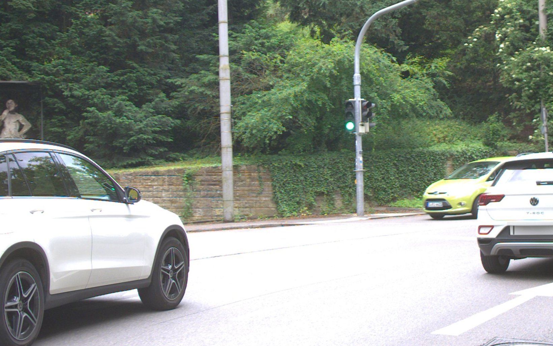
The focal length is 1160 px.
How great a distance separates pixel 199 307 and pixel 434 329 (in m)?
2.60

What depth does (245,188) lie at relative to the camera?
3217cm

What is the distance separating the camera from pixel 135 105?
3348 cm

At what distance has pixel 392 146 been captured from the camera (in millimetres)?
37537

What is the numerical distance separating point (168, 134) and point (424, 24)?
12.6m

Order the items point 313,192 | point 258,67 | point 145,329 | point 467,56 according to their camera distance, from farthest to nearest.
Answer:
point 467,56, point 258,67, point 313,192, point 145,329

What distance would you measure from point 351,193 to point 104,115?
24.5 ft

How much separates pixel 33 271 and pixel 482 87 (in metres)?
37.1

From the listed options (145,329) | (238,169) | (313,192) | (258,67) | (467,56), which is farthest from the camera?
(467,56)

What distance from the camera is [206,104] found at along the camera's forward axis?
34.7m

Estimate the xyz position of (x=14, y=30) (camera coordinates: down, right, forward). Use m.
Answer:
(-4.23, -7.85, 34.69)

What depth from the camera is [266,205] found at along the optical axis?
3241cm

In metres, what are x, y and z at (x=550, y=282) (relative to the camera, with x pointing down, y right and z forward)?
(1.32, 3.33, 14.10)

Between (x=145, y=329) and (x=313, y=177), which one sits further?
(x=313, y=177)

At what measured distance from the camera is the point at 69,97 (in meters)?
40.2

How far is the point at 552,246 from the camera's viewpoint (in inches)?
530

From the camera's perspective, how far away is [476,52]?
38.6 meters

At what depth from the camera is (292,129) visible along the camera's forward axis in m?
35.1

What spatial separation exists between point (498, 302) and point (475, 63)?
27111mm

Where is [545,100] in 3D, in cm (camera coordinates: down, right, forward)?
(-226, 848, 3655)

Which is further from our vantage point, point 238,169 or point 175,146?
point 175,146

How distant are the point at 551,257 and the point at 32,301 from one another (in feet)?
22.7

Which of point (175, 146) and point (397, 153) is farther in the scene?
point (175, 146)
